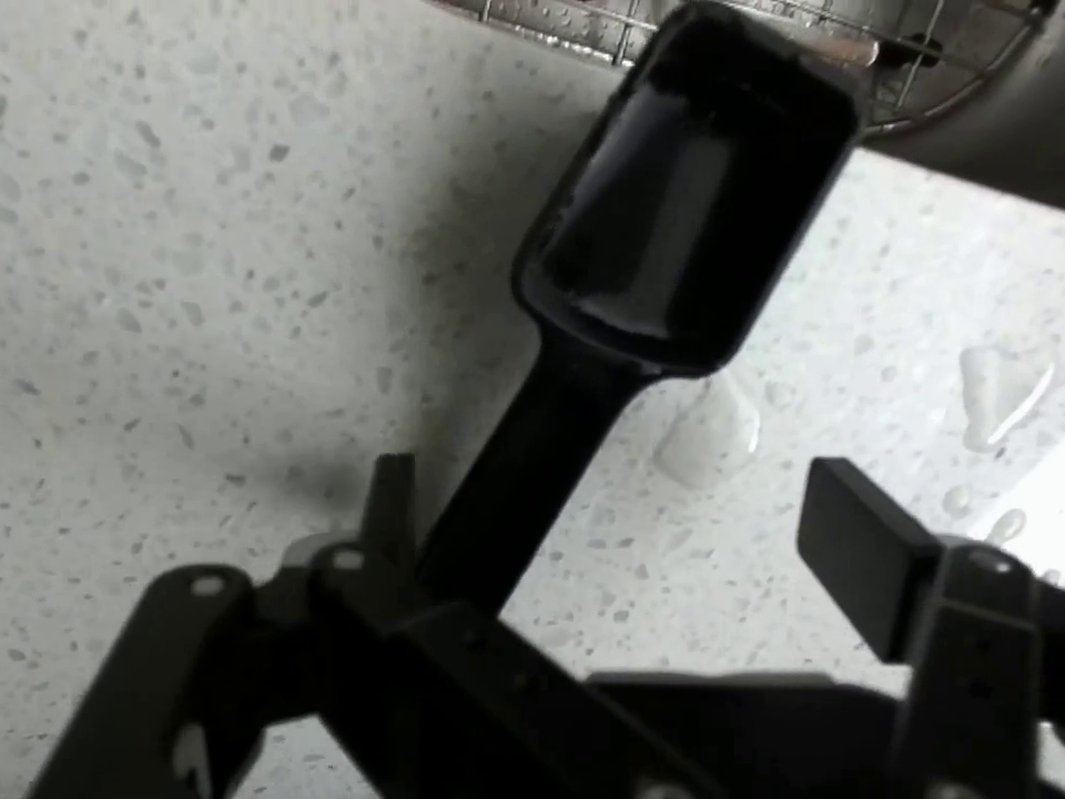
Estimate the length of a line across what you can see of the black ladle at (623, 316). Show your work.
Real span ~ 4.1 cm
Endpoints: (516, 255), (717, 371)
Apparent span = sqrt((717 - 516)**2 + (371 - 255)**2) = 232 px
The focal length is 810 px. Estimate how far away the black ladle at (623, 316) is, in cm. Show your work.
Distance = focal length * real span / apparent span = 810 * 4.1 / 232 = 14.3 cm
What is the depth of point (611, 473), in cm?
17.7
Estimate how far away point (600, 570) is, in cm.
18.6
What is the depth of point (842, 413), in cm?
18.1
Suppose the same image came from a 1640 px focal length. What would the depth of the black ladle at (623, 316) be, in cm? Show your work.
Distance = focal length * real span / apparent span = 1640 * 4.1 / 232 = 29.0 cm
